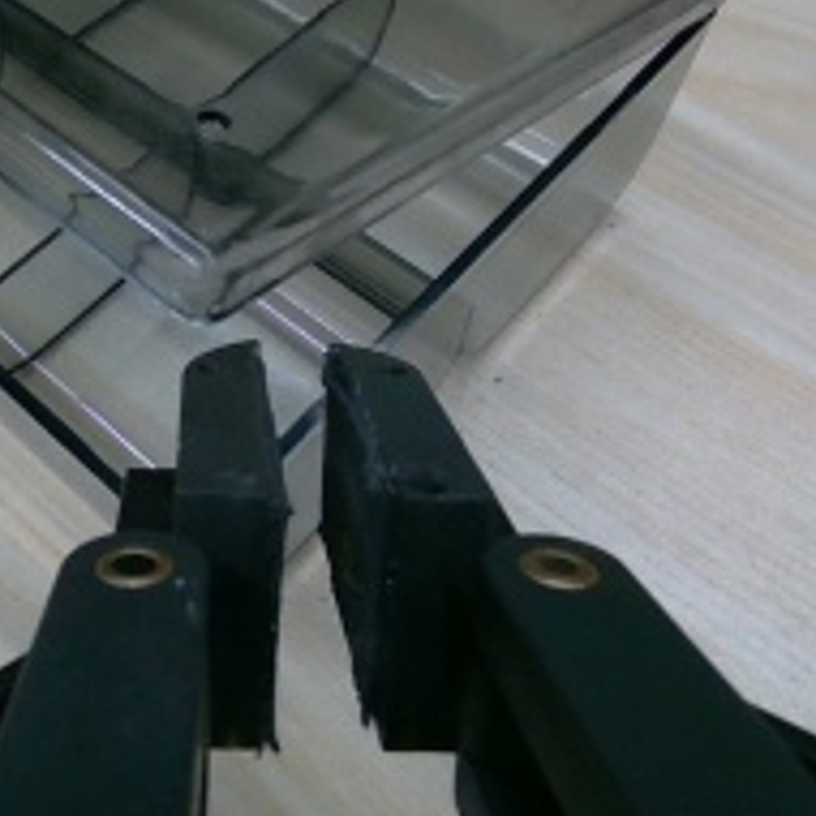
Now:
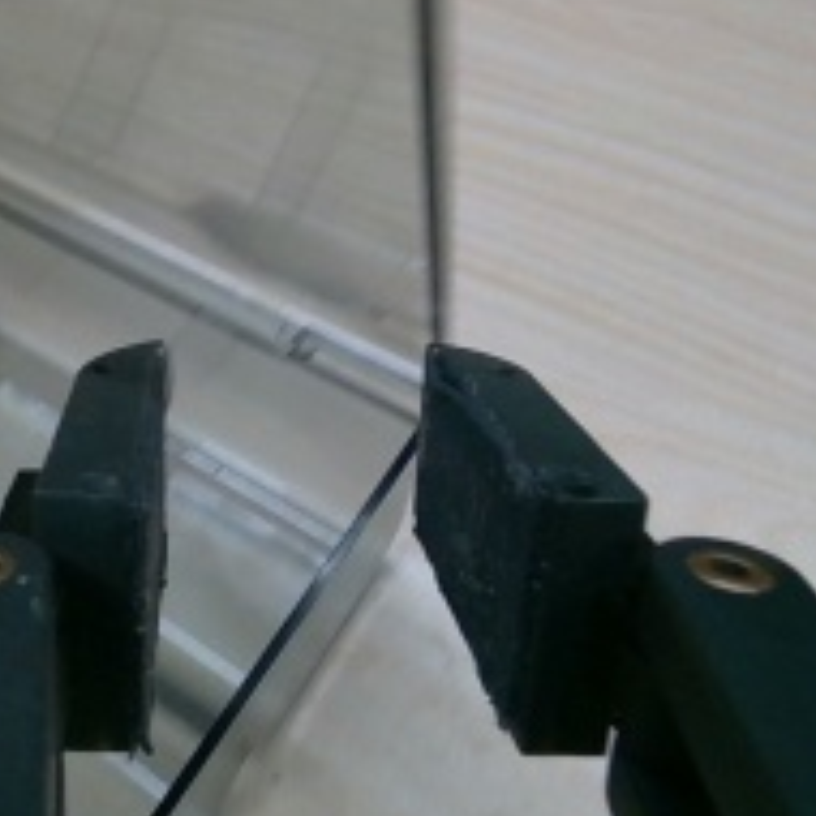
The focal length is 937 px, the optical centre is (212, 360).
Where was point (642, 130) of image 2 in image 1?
out of view
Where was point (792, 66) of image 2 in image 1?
out of view
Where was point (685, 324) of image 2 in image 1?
out of view
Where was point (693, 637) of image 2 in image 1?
on the gripper
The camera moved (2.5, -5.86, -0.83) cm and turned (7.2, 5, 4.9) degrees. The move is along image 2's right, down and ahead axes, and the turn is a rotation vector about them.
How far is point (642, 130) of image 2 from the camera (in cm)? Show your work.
In image 1: out of view, so can't triangulate
Estimated depth ~ 28.5 cm
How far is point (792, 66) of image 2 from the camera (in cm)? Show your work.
In image 1: out of view, so can't triangulate
Estimated depth ~ 30.1 cm
